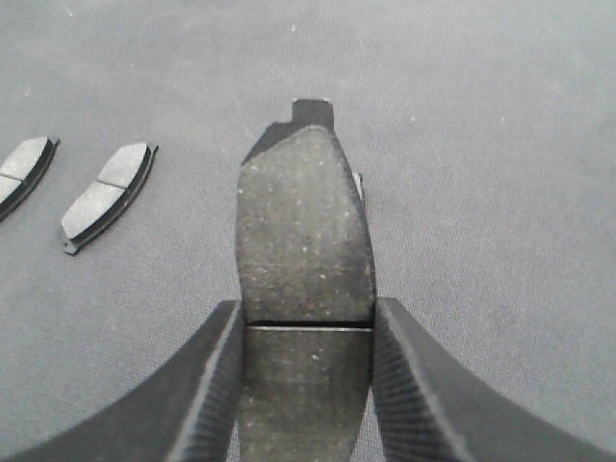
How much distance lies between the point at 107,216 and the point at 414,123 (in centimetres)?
26.1

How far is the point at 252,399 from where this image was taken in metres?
0.12

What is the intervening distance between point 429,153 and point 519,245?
0.333 feet

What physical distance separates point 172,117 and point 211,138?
51 mm

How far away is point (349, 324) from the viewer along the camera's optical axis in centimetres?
12.2

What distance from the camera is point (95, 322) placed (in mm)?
336

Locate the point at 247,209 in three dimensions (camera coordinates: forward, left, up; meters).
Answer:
(0.119, 0.015, 0.001)

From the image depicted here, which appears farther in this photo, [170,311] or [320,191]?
[170,311]

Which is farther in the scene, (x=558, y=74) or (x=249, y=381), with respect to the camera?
(x=558, y=74)

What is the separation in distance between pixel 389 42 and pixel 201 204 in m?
0.25

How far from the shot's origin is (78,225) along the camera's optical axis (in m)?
0.37

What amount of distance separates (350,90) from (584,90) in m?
0.20

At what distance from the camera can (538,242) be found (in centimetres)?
33.0

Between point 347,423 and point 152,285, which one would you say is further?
point 152,285

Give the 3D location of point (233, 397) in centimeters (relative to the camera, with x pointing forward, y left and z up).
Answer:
(10.5, 1.6, -4.0)

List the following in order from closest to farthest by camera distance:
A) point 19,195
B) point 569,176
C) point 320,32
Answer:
point 569,176
point 19,195
point 320,32

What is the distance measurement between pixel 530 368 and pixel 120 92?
425 mm

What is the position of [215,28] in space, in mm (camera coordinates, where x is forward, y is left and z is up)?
(521, 98, 202)

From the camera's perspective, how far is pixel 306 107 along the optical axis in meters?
0.13

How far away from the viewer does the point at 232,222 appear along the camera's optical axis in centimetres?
36.8

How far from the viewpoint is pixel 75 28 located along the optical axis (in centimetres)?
55.4

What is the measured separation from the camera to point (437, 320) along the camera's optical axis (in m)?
0.31

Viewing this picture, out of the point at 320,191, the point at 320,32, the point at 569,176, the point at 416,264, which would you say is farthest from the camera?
the point at 320,32
